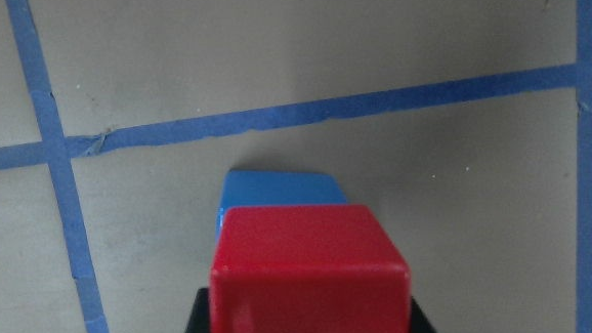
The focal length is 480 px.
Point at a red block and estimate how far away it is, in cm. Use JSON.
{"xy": [310, 281], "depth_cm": 11.5}
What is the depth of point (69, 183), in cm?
21.3
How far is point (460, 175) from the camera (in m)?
0.217
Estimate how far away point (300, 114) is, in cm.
20.9
